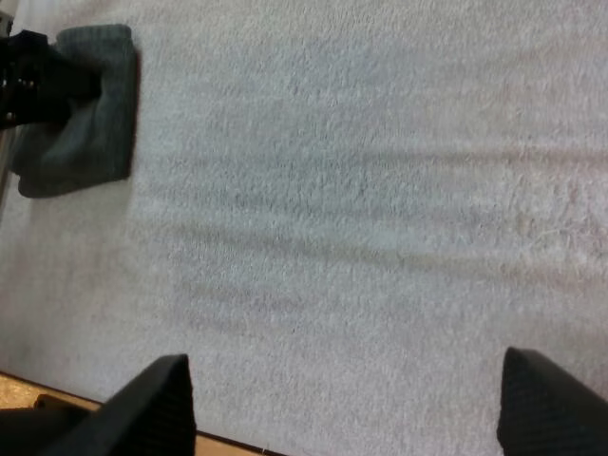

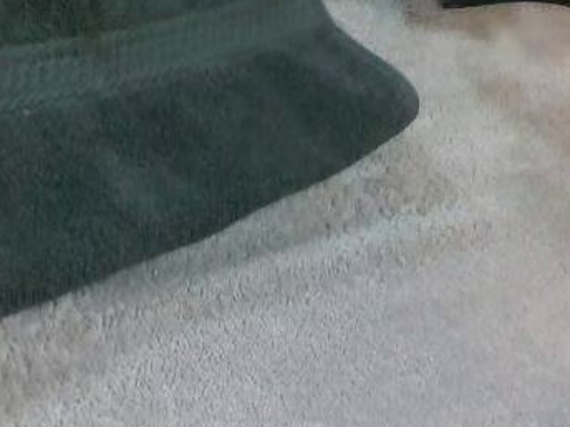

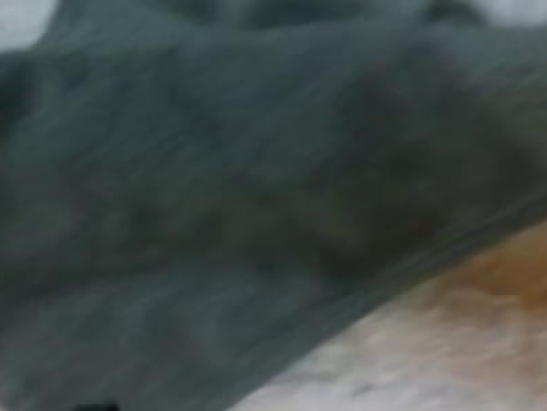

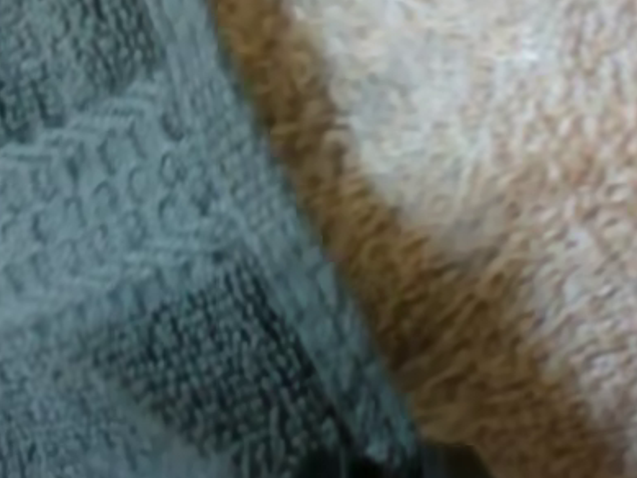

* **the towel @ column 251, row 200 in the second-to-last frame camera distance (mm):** 285
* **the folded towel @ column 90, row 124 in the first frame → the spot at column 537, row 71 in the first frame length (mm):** 397
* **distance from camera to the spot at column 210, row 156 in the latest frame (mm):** 128
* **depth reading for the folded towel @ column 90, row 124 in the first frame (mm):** 551
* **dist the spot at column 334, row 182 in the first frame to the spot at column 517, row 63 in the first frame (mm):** 141
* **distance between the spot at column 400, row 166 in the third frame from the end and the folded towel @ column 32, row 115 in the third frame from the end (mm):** 171
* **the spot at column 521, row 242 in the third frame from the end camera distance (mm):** 483
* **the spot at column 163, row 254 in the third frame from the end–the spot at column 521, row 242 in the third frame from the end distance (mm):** 198
